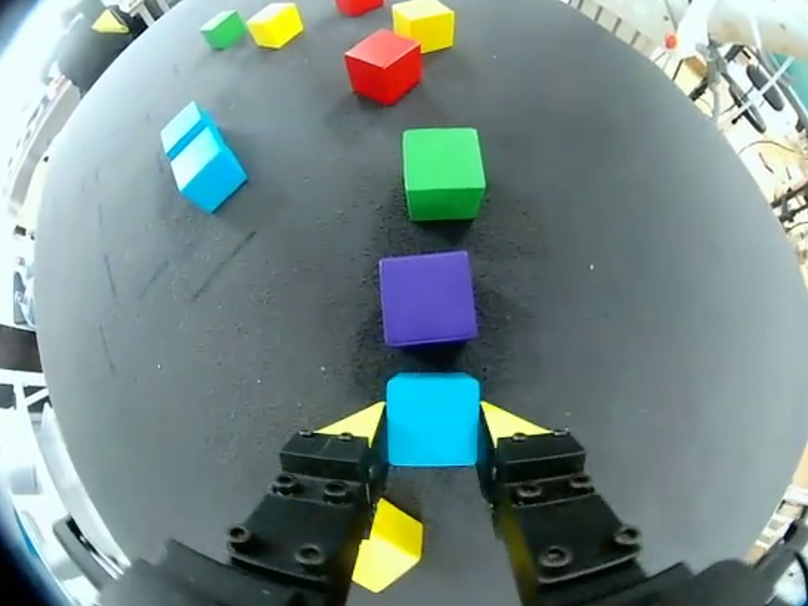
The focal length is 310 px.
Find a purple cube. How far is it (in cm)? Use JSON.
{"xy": [429, 299], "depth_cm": 10.1}
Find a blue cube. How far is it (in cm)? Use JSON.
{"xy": [432, 420], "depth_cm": 9.9}
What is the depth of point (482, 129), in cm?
15.0
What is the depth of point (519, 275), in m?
0.13
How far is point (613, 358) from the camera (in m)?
0.13
